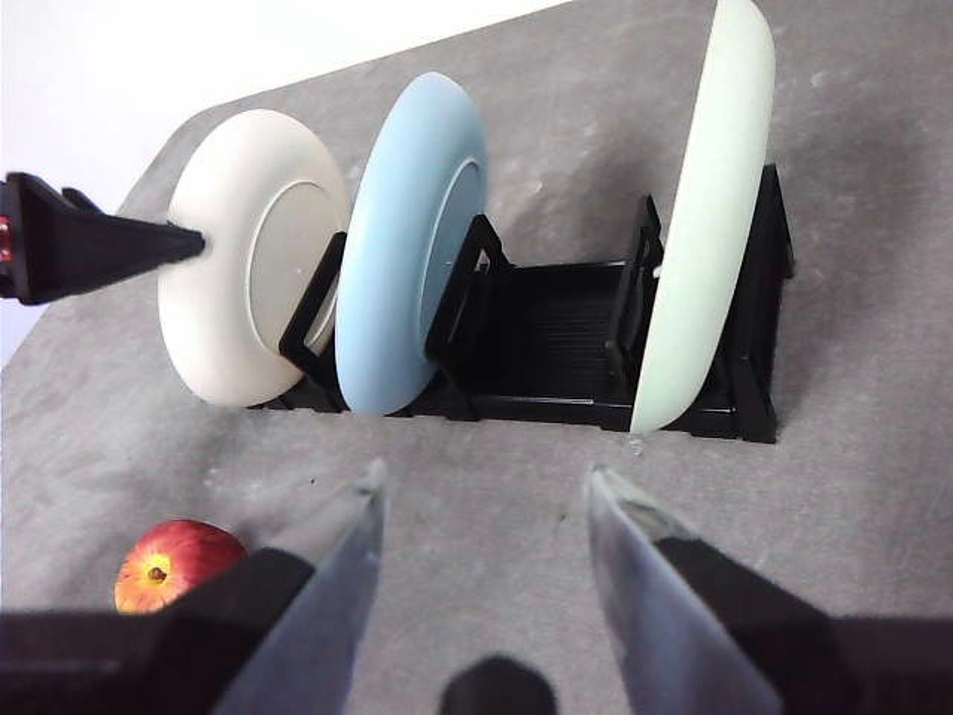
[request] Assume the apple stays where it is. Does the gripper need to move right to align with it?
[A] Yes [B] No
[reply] B
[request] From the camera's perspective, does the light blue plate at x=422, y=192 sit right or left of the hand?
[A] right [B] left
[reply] B
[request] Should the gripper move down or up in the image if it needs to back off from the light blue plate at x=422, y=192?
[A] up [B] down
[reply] B
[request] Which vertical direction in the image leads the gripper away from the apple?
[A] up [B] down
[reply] A
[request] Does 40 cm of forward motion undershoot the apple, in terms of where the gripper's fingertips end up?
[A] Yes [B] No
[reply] B
